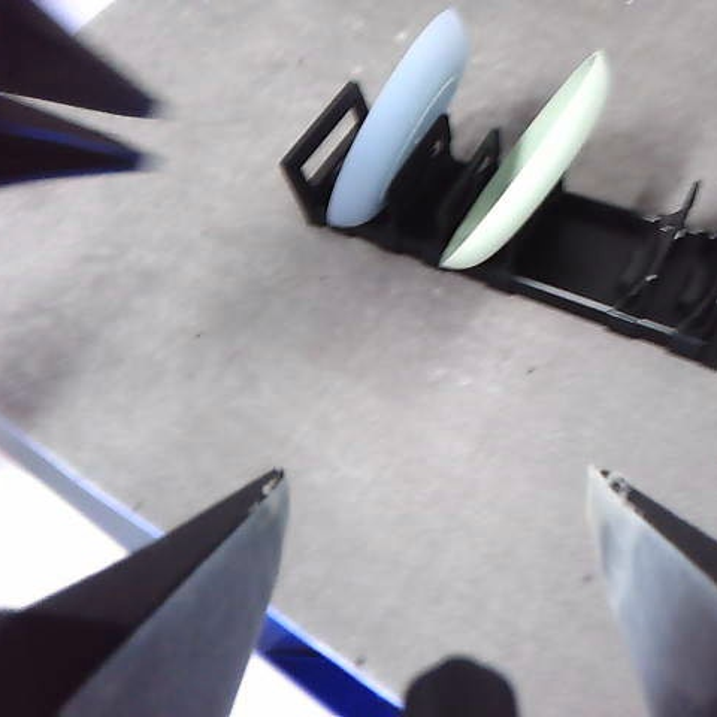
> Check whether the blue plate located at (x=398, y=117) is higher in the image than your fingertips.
yes
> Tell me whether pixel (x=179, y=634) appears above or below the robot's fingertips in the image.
below
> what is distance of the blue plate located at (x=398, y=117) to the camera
47.9 cm
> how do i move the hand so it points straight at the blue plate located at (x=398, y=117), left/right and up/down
left by 3.7 cm; up by 5.8 cm
